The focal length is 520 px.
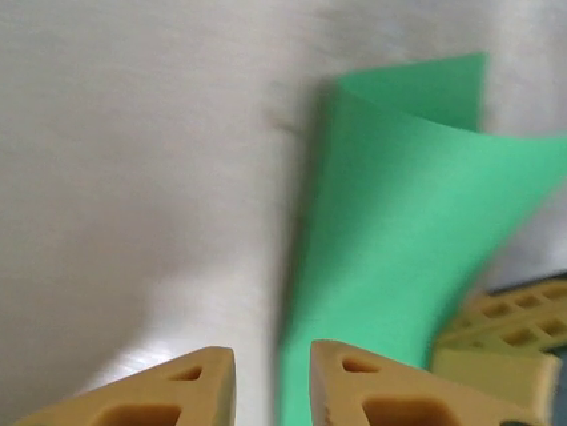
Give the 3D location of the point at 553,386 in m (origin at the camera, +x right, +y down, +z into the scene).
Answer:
(0.083, 0.053, 0.166)

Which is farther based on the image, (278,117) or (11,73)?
(278,117)

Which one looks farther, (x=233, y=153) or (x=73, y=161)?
(x=233, y=153)

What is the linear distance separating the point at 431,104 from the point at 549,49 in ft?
0.291

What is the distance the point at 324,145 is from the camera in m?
0.121

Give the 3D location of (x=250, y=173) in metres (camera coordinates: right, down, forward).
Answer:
(-0.007, -0.008, 0.107)

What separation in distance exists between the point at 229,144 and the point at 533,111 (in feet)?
0.512

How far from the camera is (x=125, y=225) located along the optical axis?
0.090m

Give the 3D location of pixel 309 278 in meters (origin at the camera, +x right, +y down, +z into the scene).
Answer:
(0.006, 0.016, 0.128)

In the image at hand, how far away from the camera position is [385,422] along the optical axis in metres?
0.075

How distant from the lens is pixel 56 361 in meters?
0.087

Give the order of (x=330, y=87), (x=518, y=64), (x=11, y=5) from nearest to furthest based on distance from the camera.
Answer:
(x=11, y=5) → (x=330, y=87) → (x=518, y=64)

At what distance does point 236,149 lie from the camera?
0.338ft

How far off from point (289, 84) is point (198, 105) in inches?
0.93

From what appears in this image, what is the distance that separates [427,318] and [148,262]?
4.48 inches

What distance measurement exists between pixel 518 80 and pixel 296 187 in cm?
11.8

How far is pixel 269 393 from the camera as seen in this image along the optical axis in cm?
13.2

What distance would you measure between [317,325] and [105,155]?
72mm

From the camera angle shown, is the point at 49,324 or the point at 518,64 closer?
the point at 49,324

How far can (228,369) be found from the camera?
3.36 inches

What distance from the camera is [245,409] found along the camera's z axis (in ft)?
0.416

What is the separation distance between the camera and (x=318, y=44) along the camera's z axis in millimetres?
112

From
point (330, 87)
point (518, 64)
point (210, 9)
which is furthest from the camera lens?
point (518, 64)
